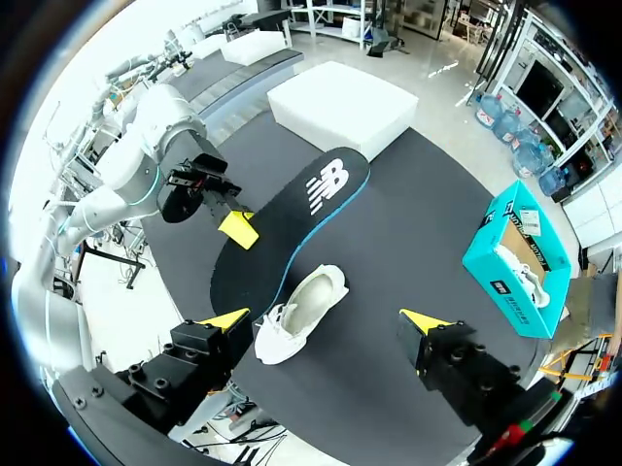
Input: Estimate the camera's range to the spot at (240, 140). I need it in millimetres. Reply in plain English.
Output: About 640 mm.
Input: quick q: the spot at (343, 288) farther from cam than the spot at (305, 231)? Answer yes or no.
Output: Yes
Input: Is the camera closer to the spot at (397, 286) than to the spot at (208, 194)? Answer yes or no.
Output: No
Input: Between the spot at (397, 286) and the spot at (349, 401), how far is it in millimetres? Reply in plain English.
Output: roughly 332 mm
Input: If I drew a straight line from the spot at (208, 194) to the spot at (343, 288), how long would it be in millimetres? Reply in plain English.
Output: My estimate is 366 mm.
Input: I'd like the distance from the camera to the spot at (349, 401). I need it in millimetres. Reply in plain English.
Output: 402 mm, roughly.
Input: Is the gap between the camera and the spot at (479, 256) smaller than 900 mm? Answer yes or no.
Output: Yes
